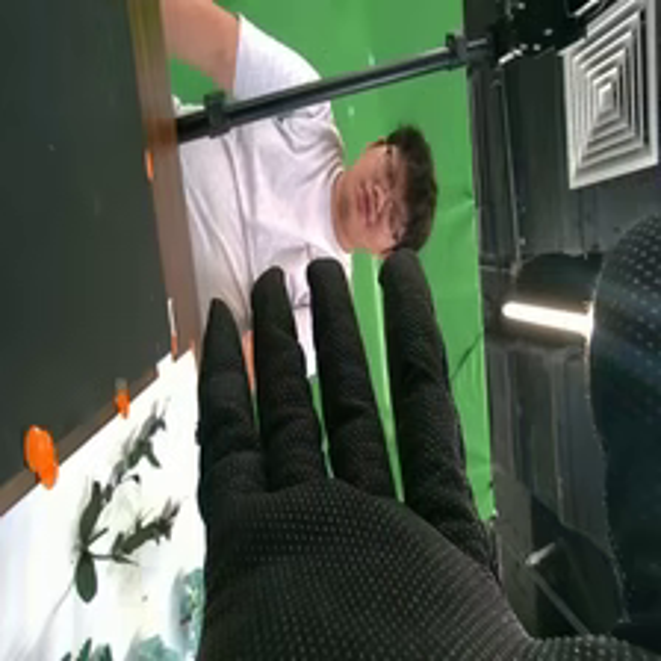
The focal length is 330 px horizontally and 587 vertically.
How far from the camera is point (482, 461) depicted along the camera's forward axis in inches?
55.80

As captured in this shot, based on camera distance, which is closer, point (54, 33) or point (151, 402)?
point (54, 33)

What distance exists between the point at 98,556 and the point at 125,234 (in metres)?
0.15

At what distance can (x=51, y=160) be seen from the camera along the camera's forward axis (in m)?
0.20

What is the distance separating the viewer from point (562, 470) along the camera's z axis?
1958 millimetres

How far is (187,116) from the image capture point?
1.555 ft

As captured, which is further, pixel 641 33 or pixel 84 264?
pixel 641 33

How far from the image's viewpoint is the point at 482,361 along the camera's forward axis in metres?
1.39

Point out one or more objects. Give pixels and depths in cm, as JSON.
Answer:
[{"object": "green leafy sprig", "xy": [90, 517], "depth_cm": 19.7}, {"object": "white sheet", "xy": [45, 568], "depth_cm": 16.6}, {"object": "dark mat", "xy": [66, 222], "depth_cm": 21.0}]

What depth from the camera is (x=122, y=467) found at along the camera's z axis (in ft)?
0.79

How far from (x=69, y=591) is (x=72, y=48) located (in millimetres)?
207

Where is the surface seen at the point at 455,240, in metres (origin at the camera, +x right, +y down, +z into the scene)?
(0.512, -0.207, 1.393)

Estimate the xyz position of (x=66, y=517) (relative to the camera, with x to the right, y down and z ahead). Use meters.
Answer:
(-0.147, 0.059, 0.182)

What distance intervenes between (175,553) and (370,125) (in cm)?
121.9

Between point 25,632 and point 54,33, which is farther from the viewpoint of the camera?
point 54,33

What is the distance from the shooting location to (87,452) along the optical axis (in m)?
0.20

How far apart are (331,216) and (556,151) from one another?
5.488 feet

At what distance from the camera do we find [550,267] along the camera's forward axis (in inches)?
75.39
